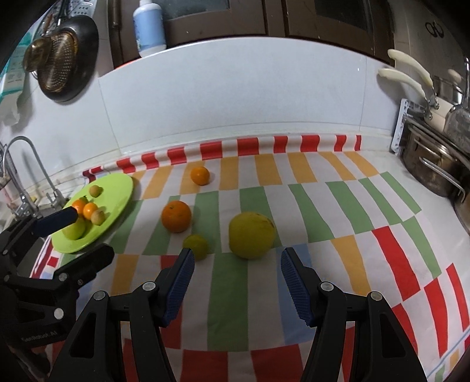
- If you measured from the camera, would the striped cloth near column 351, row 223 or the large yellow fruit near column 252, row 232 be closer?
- Going with the large yellow fruit.
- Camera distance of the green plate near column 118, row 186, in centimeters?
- That's 31.6 cm.
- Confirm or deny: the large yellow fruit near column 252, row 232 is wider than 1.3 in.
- Yep
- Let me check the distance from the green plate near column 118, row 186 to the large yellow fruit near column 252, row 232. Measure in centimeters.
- 30.5 cm
